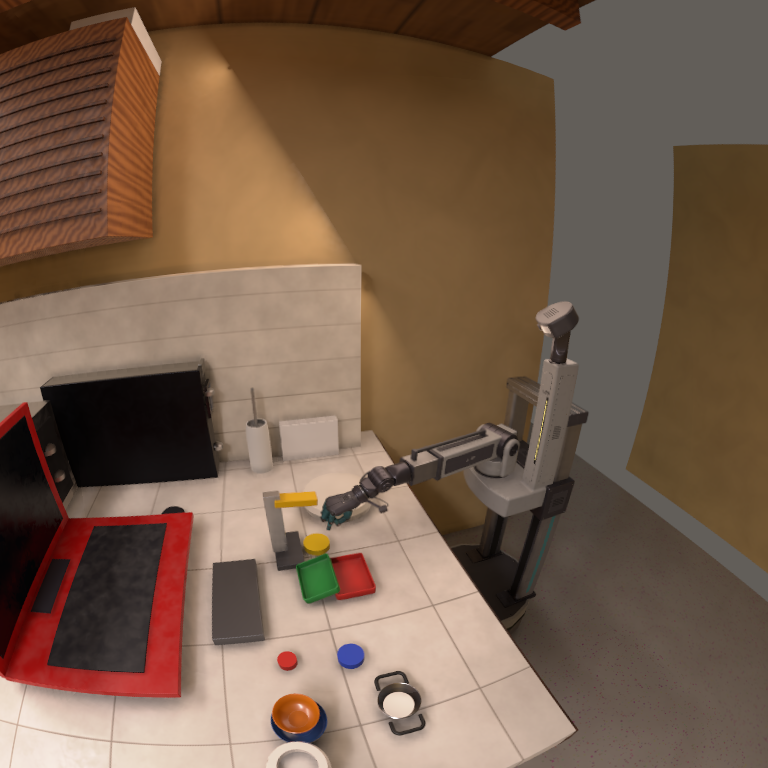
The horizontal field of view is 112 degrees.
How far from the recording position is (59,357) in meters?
1.283

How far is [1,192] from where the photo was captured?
721mm

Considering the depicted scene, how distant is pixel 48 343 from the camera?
1.246 meters

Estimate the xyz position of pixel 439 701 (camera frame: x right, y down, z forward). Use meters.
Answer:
(0.130, 0.745, 0.707)

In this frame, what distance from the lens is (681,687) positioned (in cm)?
118.8

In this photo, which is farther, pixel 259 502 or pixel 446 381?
pixel 446 381

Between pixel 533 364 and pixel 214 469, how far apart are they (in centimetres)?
187.5

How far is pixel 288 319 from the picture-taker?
61.83 inches

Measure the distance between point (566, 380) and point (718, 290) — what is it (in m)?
2.215

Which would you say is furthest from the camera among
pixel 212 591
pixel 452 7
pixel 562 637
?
pixel 562 637

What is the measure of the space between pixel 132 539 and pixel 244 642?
1.797ft

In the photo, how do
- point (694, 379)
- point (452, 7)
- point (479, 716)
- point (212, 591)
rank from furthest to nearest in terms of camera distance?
point (694, 379) > point (452, 7) > point (212, 591) > point (479, 716)

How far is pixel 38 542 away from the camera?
0.846 metres

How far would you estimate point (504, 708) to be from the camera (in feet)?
2.205

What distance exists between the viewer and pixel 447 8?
1.131 meters

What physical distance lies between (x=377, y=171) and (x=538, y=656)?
2.548m

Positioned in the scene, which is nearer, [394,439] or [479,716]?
[479,716]

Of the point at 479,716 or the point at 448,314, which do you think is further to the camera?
the point at 448,314

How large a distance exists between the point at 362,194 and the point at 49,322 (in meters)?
1.513

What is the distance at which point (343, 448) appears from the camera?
6.098 feet

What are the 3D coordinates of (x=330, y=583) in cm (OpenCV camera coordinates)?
(-15.6, 58.3, 104.2)

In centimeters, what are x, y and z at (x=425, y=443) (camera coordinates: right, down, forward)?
(24.0, 34.3, 224.5)

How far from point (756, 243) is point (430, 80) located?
2.474m
